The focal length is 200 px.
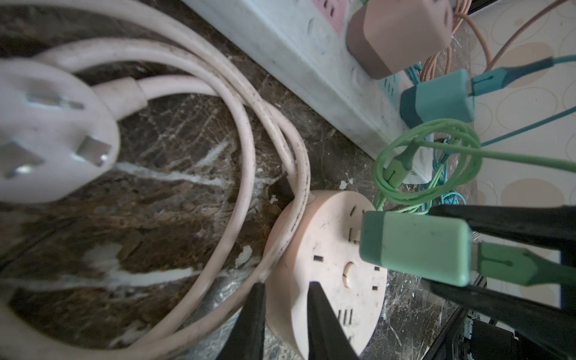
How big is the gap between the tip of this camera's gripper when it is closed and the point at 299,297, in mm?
10

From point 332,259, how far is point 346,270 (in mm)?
15

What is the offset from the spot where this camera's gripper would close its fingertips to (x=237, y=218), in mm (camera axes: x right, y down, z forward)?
(-24, -32, 12)

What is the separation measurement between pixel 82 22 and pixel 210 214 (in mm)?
86

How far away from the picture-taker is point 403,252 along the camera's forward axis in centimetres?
9.3

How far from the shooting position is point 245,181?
0.11 metres

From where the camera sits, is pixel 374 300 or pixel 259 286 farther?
pixel 374 300

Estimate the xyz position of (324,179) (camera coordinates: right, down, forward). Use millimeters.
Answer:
(31, 0, 159)

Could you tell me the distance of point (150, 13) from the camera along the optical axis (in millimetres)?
75

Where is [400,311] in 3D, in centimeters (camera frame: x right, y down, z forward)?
(13.3, 14.2, 23.3)

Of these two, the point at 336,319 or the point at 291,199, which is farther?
the point at 291,199

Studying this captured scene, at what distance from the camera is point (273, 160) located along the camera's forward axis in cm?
12.8

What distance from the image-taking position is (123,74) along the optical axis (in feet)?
0.27

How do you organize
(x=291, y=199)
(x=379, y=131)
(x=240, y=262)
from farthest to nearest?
(x=379, y=131)
(x=291, y=199)
(x=240, y=262)

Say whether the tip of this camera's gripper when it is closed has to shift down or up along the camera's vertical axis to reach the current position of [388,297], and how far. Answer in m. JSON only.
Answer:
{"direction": "down", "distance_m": 0.067}

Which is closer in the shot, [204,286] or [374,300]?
[204,286]

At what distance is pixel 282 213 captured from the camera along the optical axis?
0.13m

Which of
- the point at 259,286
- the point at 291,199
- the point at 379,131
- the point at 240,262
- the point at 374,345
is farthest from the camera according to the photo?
the point at 374,345

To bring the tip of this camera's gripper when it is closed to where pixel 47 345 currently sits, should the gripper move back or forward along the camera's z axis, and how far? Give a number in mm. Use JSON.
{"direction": "back", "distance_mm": 29}

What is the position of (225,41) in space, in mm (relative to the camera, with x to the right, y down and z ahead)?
(-33, -72, 111)

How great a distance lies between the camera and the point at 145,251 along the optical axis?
86 mm

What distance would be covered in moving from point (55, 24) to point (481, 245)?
0.599ft

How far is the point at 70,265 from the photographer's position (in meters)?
0.07

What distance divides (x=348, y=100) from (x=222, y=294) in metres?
0.13

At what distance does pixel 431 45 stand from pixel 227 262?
162 mm

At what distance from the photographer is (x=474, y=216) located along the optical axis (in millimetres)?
85
